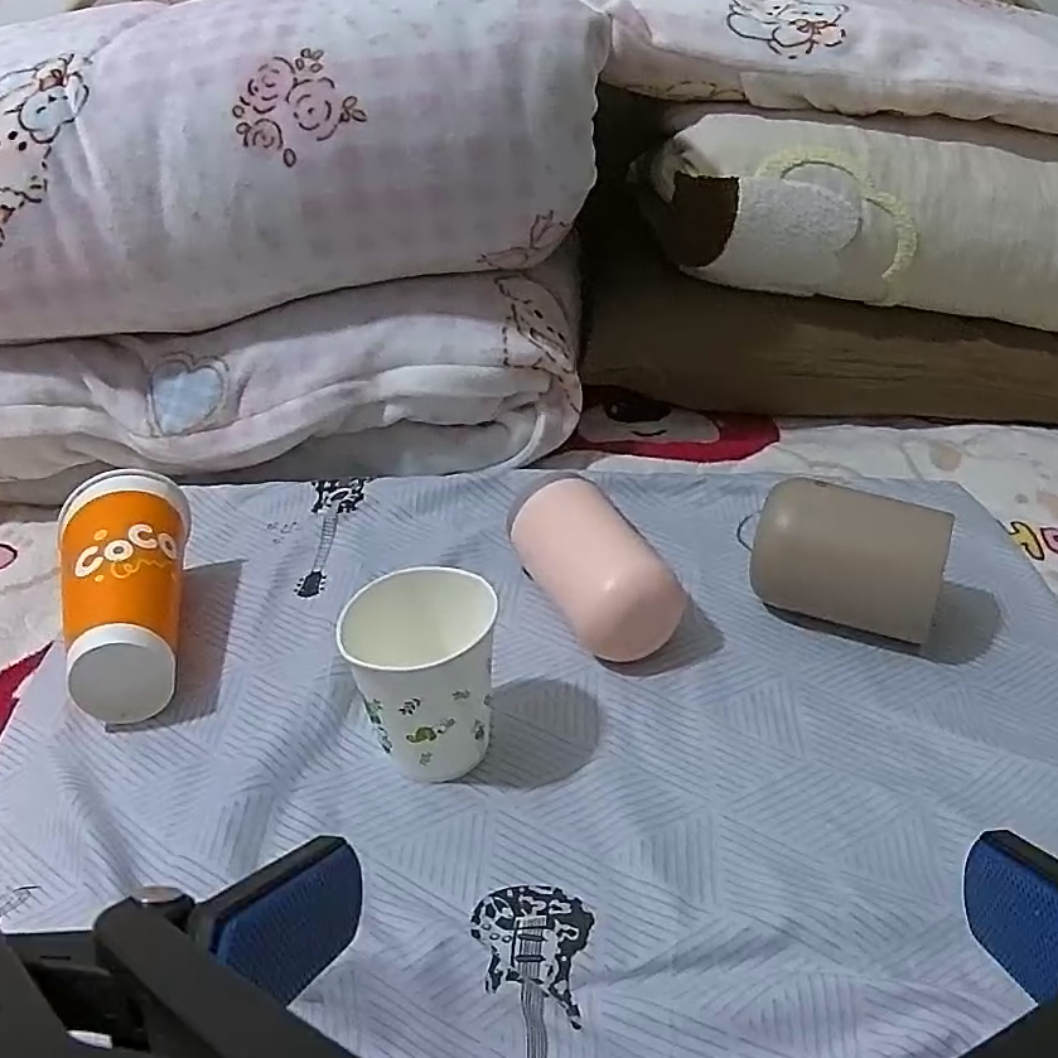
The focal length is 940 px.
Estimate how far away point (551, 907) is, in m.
0.380
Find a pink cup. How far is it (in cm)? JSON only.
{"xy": [600, 573], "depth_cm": 48.3}
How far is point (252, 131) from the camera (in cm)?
47.9
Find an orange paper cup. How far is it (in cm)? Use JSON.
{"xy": [121, 595], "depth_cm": 43.0}
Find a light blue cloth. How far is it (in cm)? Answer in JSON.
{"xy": [737, 803], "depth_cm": 43.1}
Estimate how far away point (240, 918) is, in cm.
9.6
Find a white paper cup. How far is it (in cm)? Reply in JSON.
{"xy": [424, 671], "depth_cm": 37.7}
